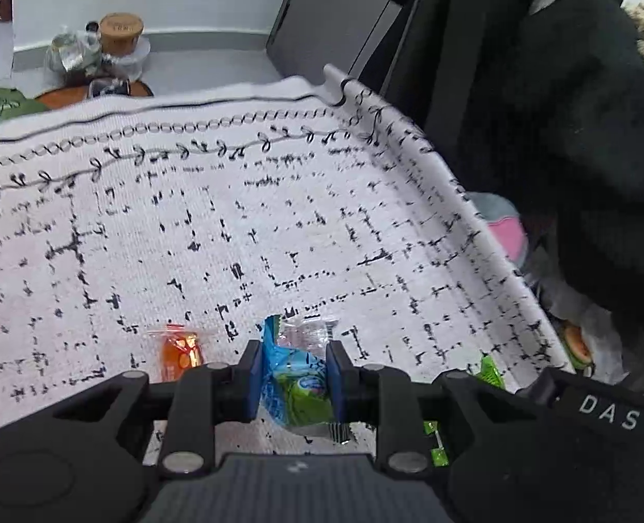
The picture puts the spot at x=441, y=307 at a depth of 11 inches.
Looking at the small orange snack packet at x=183, y=350 and the spot at x=473, y=320, what sits nearer the lens is the small orange snack packet at x=183, y=350.
From the lens, the spot at x=583, y=171 is about 10 inches away.
The estimated depth of the spot at x=235, y=293 from the camera is 9 inches.
In camera coordinates, the spot at x=173, y=411 has a depth of 3 inches.
Measured point to point, the small orange snack packet at x=183, y=350 and the spot at x=182, y=239 are 3 inches apart.
